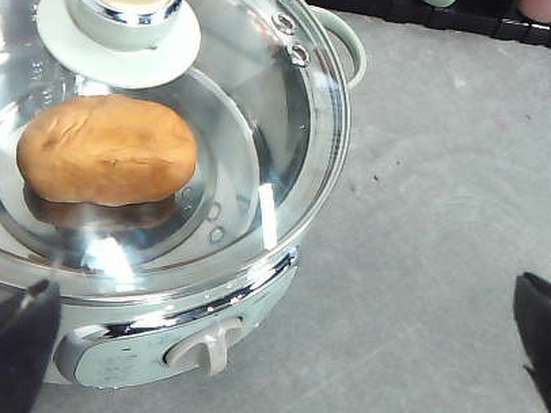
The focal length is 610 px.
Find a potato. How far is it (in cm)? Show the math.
Pixel: (110, 151)
Edge pixels: (18, 150), (196, 150)
Apparent size = 196 − 18 = 178 px
Real size ≈ 9.2 cm
Depth = focal length × real size ÷ apparent size = 610 × 9.2 ÷ 178 = 31.5 cm
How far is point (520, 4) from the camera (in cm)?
62.5
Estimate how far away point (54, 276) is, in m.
0.245
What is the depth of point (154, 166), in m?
0.332
